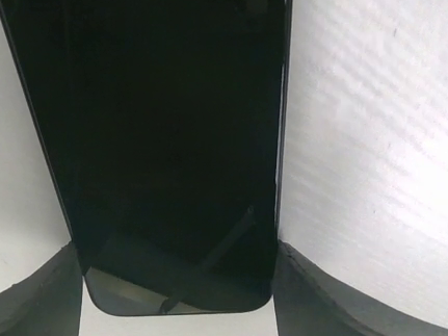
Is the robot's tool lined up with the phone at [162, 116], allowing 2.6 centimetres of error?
no
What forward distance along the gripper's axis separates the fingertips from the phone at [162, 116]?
1.0 centimetres
